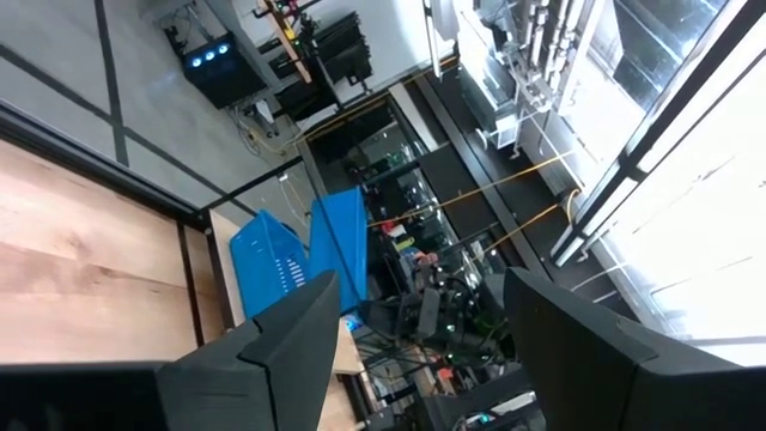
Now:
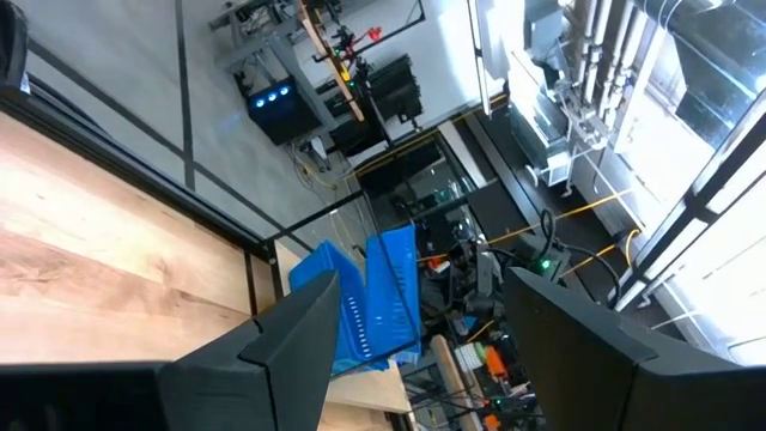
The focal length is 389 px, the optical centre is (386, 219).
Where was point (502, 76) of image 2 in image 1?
[452, 37]
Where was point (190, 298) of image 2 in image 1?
[113, 274]
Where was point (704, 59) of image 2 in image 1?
[639, 23]
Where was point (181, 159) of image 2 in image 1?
[108, 124]
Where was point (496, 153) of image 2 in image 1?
[447, 116]
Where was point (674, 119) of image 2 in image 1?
[612, 82]
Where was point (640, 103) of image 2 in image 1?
[582, 66]
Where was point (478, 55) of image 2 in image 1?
[427, 14]
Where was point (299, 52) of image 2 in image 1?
[238, 5]
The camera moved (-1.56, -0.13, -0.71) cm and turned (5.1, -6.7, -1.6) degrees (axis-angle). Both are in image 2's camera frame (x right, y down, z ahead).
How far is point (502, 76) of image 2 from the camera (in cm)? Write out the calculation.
Match in image 1: (452, 37)
Lens distortion: small
Without the rotation = (452, 37) rotated by (-5.1, 6.7, 1.6) degrees = (501, 76)
Parallax in x = 501 - 502 = -1 px, too small to triangulate
Depth by eye ≈ 475.2 cm
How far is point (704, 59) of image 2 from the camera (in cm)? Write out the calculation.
Match in image 1: (639, 23)
Lens distortion: small
Without the rotation = (639, 23) rotated by (-5.1, 6.7, 1.6) degrees = (702, 58)
Parallax in x = 702 - 704 = -2 px, too small to triangulate
Depth by eye ≈ 224.3 cm
